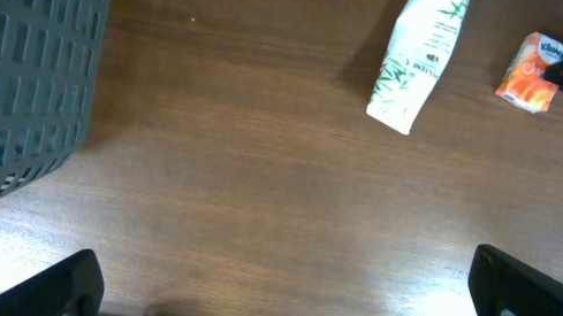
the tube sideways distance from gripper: Right by 5.7 in
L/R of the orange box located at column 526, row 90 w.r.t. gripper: Right
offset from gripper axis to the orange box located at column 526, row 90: Right by 10.1 in, then down by 2.3 in
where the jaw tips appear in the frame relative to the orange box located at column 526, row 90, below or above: Below
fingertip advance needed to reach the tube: 12.9 in
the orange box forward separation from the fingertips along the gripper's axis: 12.3 in
